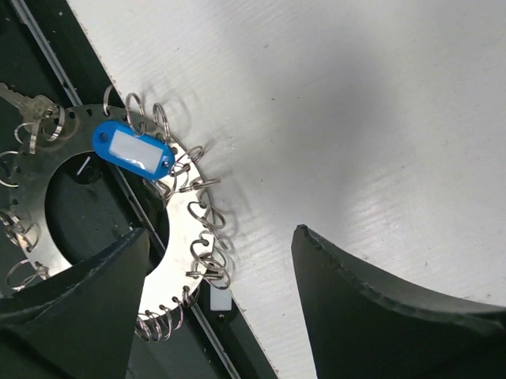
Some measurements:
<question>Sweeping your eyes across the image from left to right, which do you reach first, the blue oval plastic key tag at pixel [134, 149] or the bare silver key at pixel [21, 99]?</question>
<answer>the bare silver key</answer>
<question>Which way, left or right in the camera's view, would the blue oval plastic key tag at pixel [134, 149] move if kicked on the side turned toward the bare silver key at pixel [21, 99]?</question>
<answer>right</answer>
